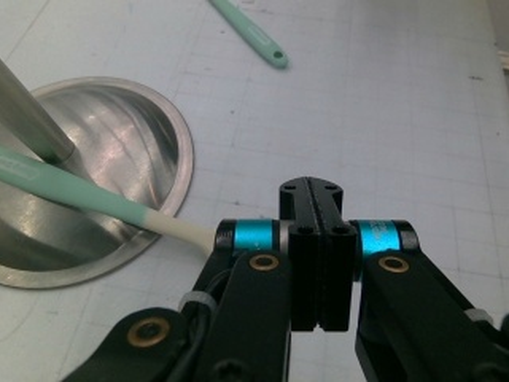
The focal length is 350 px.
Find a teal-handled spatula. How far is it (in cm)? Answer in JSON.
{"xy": [15, 169], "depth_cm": 17.8}
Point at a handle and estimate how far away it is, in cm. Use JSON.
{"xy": [253, 35], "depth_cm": 26.5}
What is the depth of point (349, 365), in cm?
17.0
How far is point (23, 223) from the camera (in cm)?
19.2
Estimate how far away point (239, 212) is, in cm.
20.5
